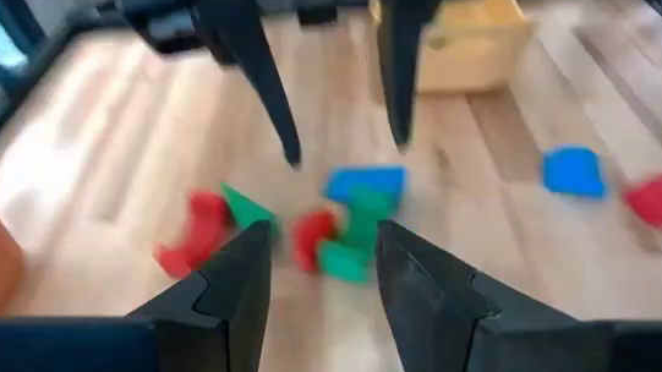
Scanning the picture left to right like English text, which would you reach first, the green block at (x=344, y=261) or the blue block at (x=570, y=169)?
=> The green block.
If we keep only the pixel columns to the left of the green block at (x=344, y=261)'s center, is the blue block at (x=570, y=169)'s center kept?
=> No.
